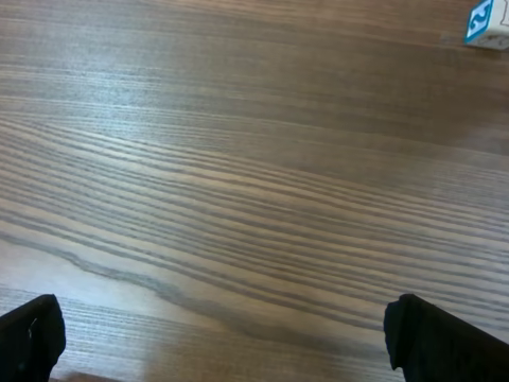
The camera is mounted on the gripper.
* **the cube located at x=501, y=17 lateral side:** right
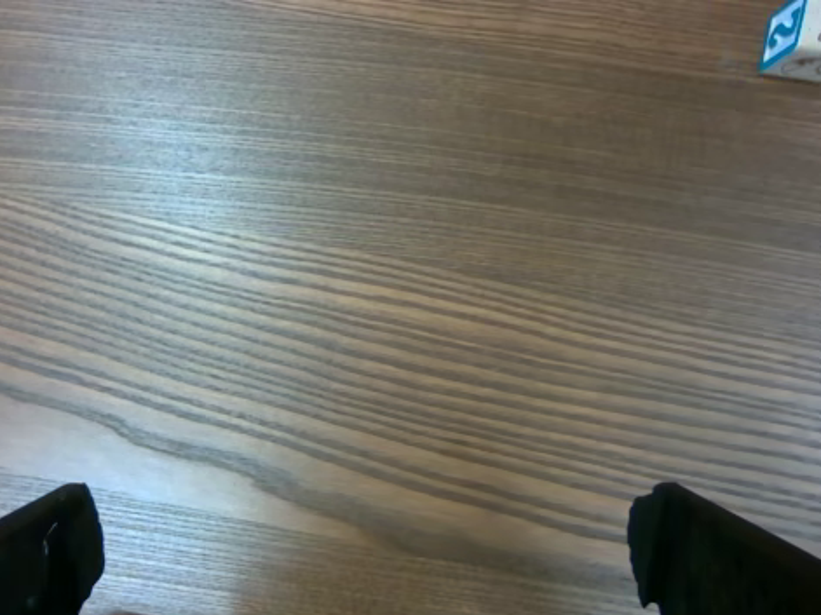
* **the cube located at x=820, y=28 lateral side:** right
